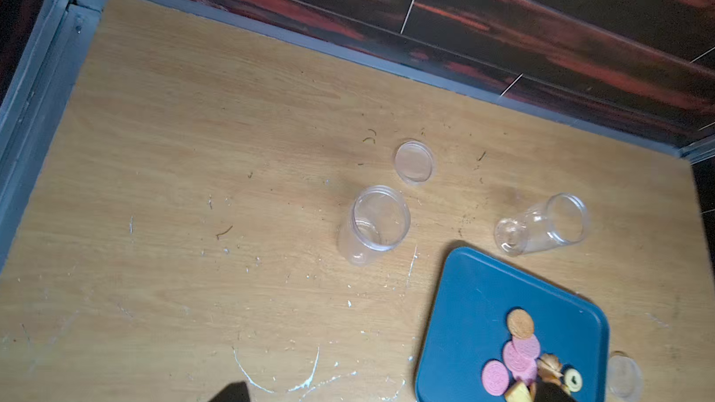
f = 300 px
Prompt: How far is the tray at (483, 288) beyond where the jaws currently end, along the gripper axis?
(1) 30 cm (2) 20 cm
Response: (1) 30 cm

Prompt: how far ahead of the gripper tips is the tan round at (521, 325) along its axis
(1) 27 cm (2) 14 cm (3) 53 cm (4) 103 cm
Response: (1) 27 cm

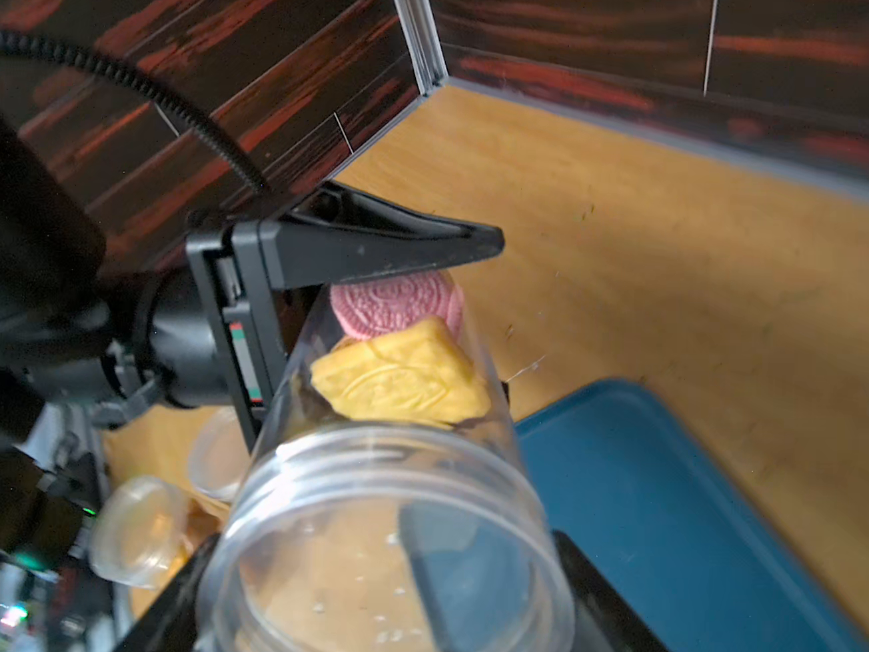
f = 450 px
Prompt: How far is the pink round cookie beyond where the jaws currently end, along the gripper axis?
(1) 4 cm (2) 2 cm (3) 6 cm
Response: (3) 6 cm

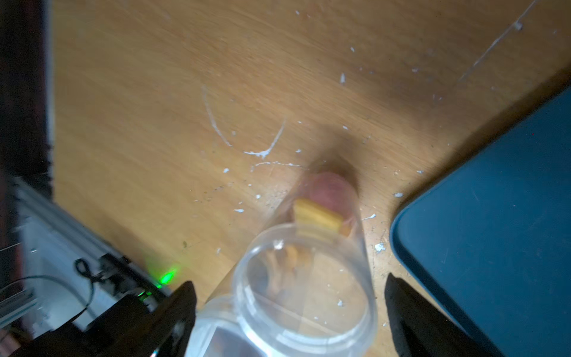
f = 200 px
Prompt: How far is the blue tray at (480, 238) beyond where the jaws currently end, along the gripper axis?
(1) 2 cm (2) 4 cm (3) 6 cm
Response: (3) 6 cm

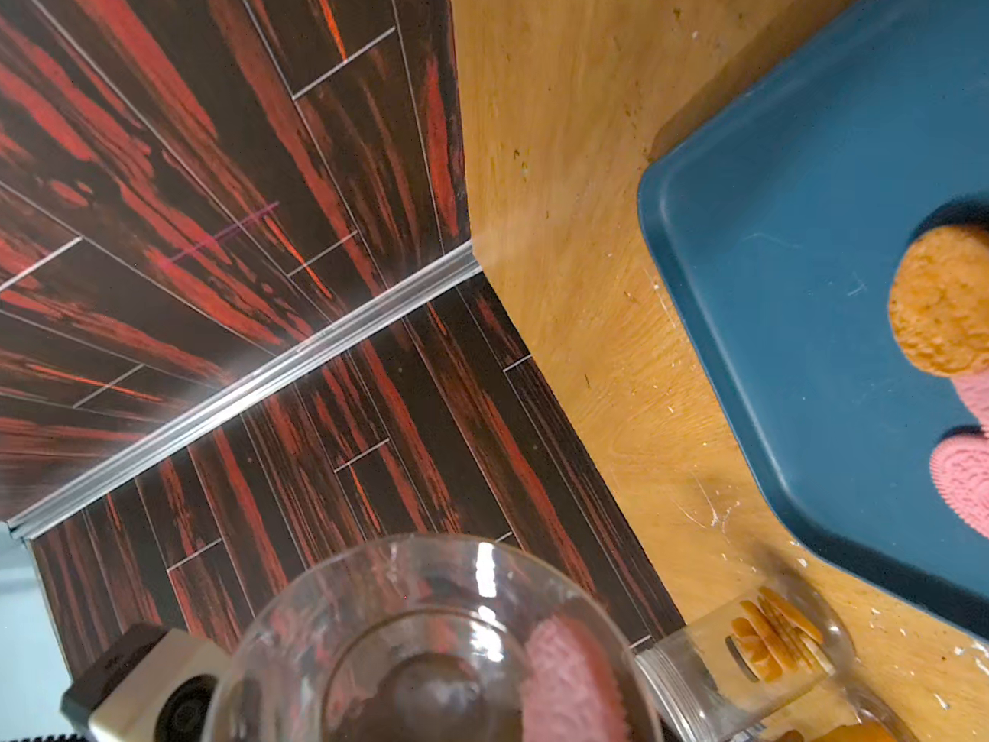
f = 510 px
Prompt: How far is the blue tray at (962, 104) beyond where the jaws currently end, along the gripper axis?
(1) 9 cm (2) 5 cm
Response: (1) 9 cm

